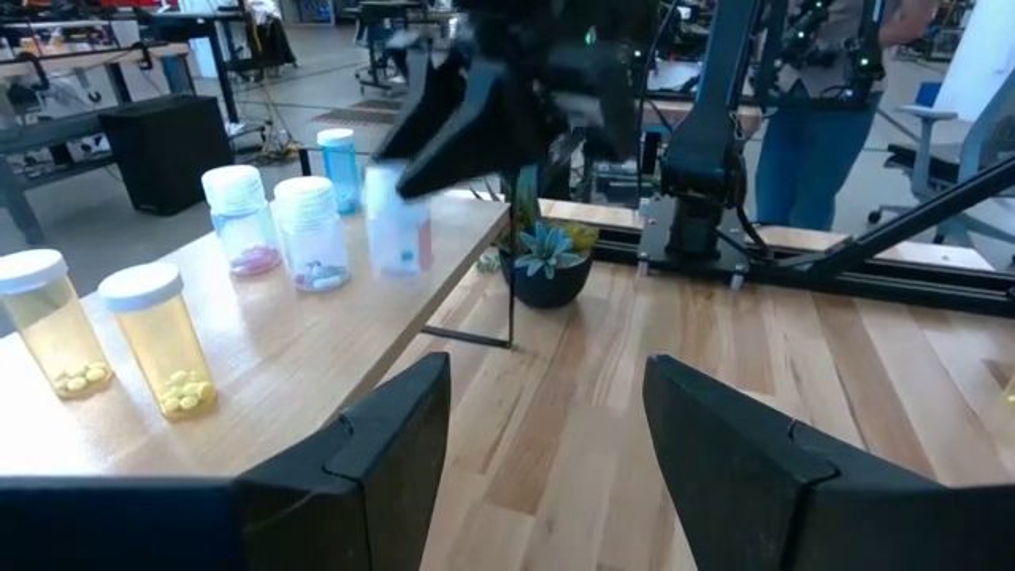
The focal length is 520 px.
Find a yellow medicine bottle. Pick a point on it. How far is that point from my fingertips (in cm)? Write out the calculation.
Where the fingertips would meet: at (558, 379), depth ~ 11.0 cm
Yellow medicine bottle: at (143, 291), depth ~ 18.9 cm
Forward = object depth - fingertip depth = 18.9 - 11.0 = 7.9 cm
Right of the fingertips ~ -14.7 cm
Down from the fingertips ~ -1.9 cm
Straight-line distance = sqrt(forward**2 + right**2 + down**2) = sqrt(7.9**2 + (-14.7)**2 + (-1.9)**2) = 16.8 cm
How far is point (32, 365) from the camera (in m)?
0.249
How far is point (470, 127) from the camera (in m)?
0.267
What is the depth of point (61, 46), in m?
3.078
